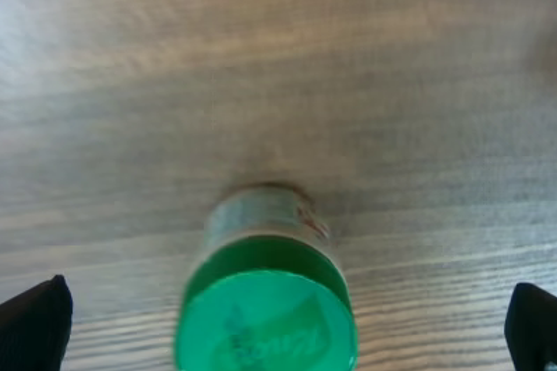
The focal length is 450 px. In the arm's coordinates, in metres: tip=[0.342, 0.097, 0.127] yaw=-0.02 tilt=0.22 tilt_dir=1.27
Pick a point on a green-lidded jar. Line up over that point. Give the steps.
Green-lidded jar: pixel (267, 336)
Spot straight below the gripper: (273, 149)
Gap right in the image: about -0.004 m
Gap up in the image: about -0.044 m
Image right, in the arm's axes = (cos(yaw), sin(yaw)) = (cos(-0.02), sin(-0.02)) = (1.000, -0.020)
Image up, in the arm's axes = (-sin(yaw), cos(yaw)) = (0.020, 1.000)
Move = gap right * image right + gap up * image up = -0.004 * (1.000, -0.020) + (-0.044) * (0.020, 1.000) = (-0.005, -0.044) m
Goal = tip + move = (0.342, 0.097) + (-0.005, -0.044) = (0.337, 0.053) m
Distance to move = sqrt((-0.005)^2 + (-0.044)^2) = 0.044 m
Lined up already (within 0.02 m)? 0.044 >= 0.02, so no
